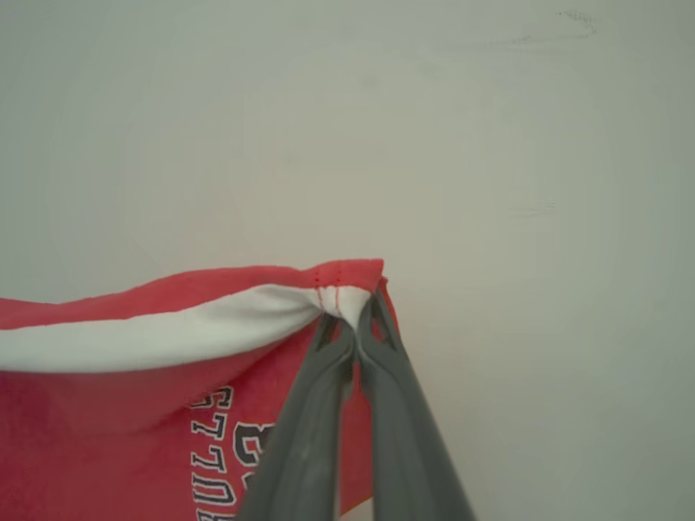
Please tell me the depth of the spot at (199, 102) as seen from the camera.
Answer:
359 mm
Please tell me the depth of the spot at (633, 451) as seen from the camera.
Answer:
274 mm
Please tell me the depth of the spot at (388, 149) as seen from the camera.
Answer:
323 mm
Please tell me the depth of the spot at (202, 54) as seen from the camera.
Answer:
351 mm
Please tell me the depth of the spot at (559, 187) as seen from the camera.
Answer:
292 mm
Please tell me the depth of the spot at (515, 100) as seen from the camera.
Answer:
293 mm
